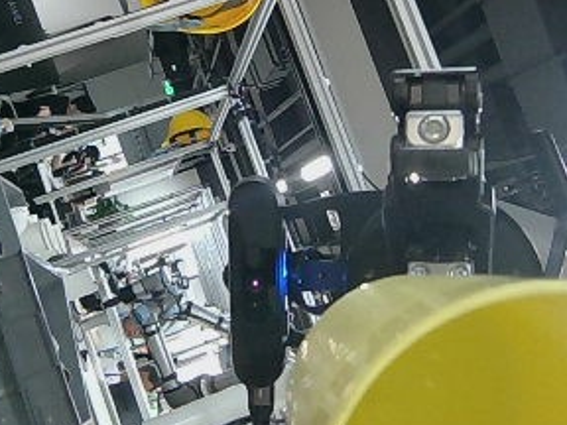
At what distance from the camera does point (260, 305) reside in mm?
368

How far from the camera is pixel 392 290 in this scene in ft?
0.60

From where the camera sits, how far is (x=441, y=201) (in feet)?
0.91

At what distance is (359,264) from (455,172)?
0.09 metres

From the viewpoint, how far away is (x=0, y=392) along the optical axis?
1.90m

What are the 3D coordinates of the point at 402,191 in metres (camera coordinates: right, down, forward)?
(0.036, -0.006, 0.277)

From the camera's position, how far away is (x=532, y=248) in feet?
1.07

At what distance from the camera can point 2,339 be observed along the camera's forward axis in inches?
75.17

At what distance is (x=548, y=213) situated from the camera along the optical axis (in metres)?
0.48

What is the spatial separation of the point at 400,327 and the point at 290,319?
0.22m

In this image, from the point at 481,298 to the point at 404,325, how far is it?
0.01 meters

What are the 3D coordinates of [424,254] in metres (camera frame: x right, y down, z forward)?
(0.044, 0.013, 0.294)

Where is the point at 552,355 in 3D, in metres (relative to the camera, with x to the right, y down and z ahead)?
(0.053, 0.028, 0.186)

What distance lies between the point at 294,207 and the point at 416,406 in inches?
6.93

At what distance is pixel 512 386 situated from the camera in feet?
0.64

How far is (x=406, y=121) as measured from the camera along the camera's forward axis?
0.886 ft
